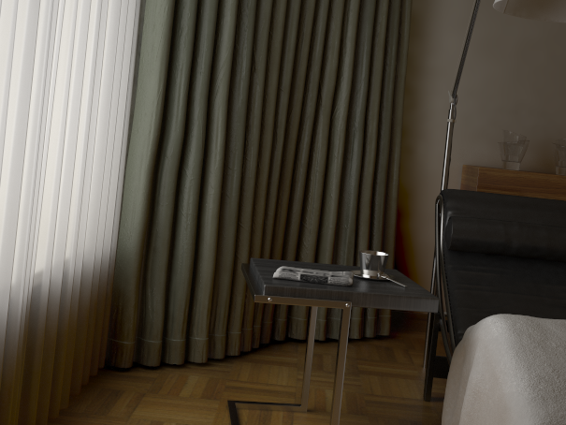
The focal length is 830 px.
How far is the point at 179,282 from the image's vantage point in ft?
10.7

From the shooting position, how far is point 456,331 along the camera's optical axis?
2.89 metres

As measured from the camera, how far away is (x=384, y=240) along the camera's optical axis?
4.10m

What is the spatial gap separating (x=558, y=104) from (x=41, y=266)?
2.97 m

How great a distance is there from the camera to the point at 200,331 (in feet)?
10.9

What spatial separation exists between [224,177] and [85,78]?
3.33ft

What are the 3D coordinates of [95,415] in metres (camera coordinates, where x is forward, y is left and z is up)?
(2.72, 0.59, -0.64)

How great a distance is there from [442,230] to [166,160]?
1.12 meters

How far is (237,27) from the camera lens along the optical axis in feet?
10.9

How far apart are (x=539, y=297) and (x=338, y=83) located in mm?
1381

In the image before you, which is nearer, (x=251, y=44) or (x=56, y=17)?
(x=56, y=17)

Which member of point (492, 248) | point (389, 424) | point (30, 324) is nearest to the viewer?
point (30, 324)

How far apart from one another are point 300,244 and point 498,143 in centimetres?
110

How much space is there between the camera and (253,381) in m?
3.24

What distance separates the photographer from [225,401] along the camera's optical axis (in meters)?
2.98

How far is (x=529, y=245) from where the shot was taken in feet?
10.3

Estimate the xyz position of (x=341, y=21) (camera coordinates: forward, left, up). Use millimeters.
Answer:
(3735, -266, 879)

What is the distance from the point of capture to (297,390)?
3.17 m

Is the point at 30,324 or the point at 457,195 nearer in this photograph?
the point at 30,324

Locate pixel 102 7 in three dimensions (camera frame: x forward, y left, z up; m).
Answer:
(2.52, 0.56, 0.63)

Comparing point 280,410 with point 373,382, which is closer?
point 280,410

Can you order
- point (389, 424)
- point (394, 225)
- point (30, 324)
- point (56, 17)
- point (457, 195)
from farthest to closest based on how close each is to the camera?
point (394, 225) → point (457, 195) → point (389, 424) → point (30, 324) → point (56, 17)

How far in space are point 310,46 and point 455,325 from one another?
4.80ft
